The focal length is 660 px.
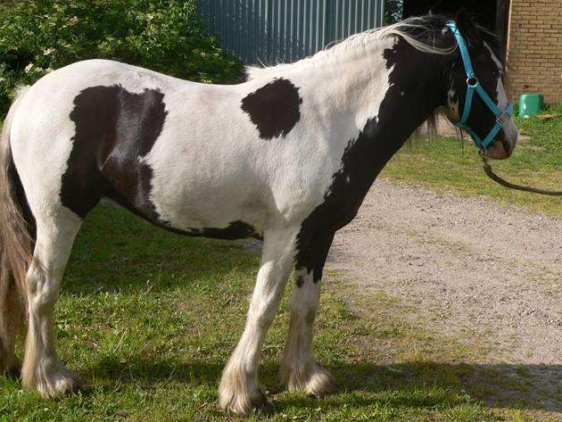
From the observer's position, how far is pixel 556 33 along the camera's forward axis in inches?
574

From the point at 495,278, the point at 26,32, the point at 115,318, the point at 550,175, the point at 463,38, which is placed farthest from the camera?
the point at 26,32

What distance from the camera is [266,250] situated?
3226 mm

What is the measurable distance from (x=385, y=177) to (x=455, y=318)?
4713 millimetres

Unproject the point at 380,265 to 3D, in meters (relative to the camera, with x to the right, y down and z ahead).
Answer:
(0.90, 0.49, 5.93)

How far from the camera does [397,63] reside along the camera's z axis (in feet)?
10.6

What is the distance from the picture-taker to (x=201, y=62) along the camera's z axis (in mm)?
12616

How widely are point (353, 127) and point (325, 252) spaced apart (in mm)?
729

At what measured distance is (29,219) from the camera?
3.50 metres

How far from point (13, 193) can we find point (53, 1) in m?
10.3

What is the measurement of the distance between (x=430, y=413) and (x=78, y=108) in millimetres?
2386

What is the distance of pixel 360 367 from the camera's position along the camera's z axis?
4022 mm

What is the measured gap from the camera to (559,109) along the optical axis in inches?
564

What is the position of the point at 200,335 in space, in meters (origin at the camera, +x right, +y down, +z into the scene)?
(-0.52, 0.81, 4.30)

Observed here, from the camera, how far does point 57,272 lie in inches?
131

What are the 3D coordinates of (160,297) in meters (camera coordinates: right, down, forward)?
(-0.89, 0.64, 4.89)

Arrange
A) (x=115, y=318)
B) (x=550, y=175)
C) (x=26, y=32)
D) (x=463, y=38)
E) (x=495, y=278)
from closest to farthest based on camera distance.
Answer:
(x=463, y=38), (x=115, y=318), (x=495, y=278), (x=550, y=175), (x=26, y=32)

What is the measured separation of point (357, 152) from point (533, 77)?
1303 cm

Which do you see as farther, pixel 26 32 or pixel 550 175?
pixel 26 32

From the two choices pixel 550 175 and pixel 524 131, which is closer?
pixel 550 175

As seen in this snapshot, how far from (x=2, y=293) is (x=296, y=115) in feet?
5.93

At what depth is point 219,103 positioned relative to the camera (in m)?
3.25

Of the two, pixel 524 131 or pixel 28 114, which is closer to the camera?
pixel 28 114
